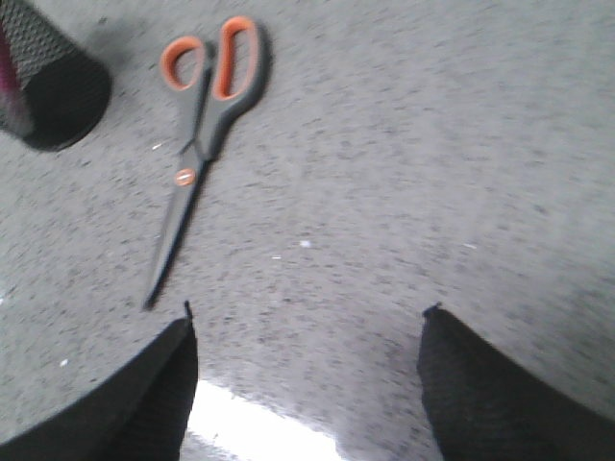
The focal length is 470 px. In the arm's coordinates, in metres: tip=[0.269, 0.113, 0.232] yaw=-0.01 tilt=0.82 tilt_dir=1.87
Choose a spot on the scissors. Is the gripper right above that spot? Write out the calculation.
Scissors: pixel (209, 108)
Spot straight below the gripper: (392, 382)
Offset right in the image ≈ -0.092 m
Offset up in the image ≈ 0.164 m
Image right, in the arm's axes = (cos(yaw), sin(yaw)) = (cos(-0.01), sin(-0.01)) = (1.000, -0.010)
Image up, in the arm's axes = (-sin(yaw), cos(yaw)) = (0.010, 1.000)
Move = offset right × image right + offset up × image up = -0.092 × (1.000, -0.010) + 0.164 × (0.010, 1.000) = (-0.090, 0.165) m
Target = tip + move = (0.269, 0.113) + (-0.090, 0.165) = (0.179, 0.278) m
Length of the move = √((-0.090)² + 0.165²) = 0.188 m
Lined up (within 0.02 m)? 0.188 ≥ 0.02, so no
